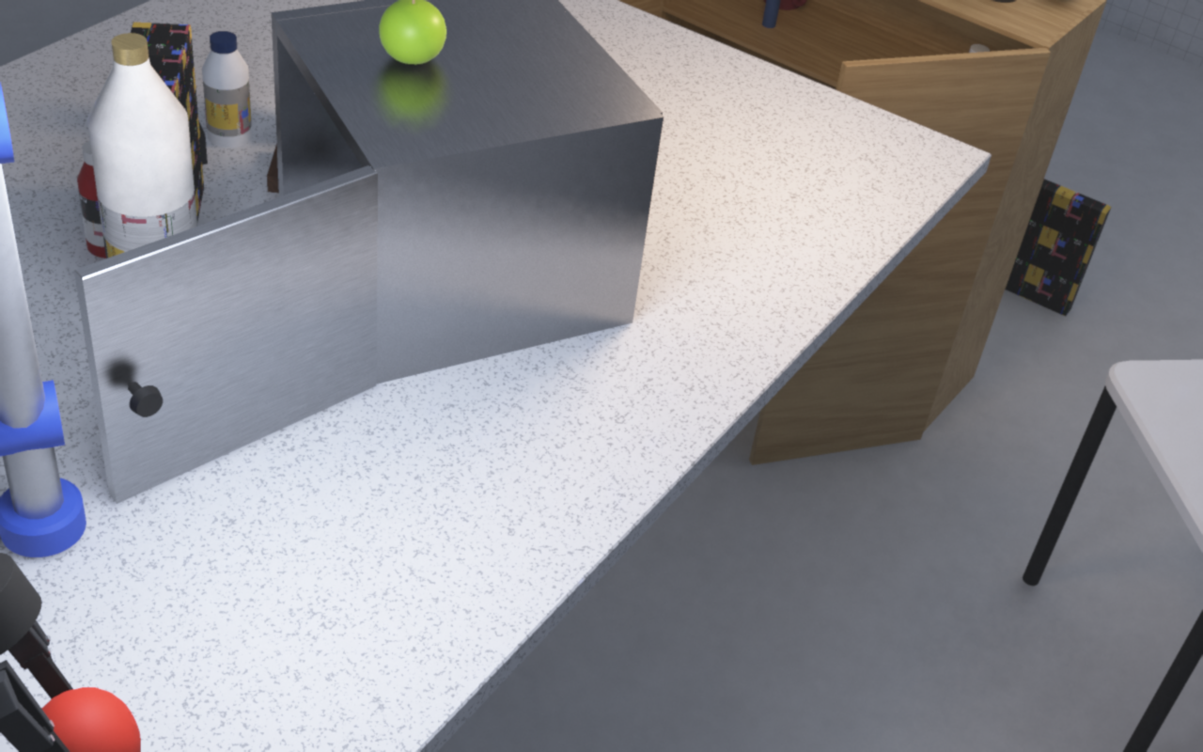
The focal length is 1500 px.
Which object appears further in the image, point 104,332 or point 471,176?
point 471,176

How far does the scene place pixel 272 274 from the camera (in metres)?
1.289

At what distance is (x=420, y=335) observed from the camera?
4.792 ft

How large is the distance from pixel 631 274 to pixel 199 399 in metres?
0.462

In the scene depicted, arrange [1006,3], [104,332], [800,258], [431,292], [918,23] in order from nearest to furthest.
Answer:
1. [104,332]
2. [431,292]
3. [800,258]
4. [1006,3]
5. [918,23]

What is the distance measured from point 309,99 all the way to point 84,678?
65.8 centimetres

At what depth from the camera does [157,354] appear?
1252 millimetres

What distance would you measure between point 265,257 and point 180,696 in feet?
1.206

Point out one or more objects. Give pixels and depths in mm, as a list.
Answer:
- bottle [226,92]: 1711 mm

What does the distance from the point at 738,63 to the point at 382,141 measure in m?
0.821

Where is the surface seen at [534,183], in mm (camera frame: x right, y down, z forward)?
(-63, -180, 1404)

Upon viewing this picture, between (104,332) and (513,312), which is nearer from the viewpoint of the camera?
(104,332)

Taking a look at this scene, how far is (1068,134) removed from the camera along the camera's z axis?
11.894 ft

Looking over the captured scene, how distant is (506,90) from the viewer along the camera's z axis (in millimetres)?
1432

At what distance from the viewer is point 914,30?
260.1 centimetres

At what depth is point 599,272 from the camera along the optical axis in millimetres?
1518

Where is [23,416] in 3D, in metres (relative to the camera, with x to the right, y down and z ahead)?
(-0.451, 0.032, 1.170)

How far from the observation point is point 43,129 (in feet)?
5.734
